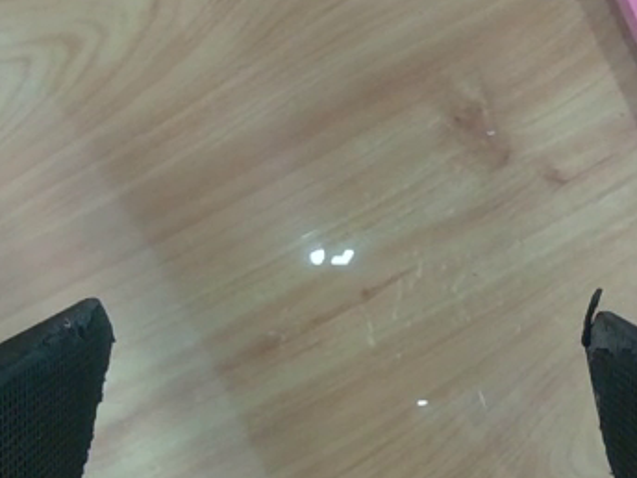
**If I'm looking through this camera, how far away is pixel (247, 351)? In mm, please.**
about 272 mm

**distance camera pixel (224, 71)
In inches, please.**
about 10.8 in

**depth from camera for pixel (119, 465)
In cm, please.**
about 27.0 cm

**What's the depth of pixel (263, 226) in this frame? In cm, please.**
about 27.3 cm

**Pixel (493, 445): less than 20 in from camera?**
yes

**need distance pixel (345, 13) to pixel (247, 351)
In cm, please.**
about 12.0 cm

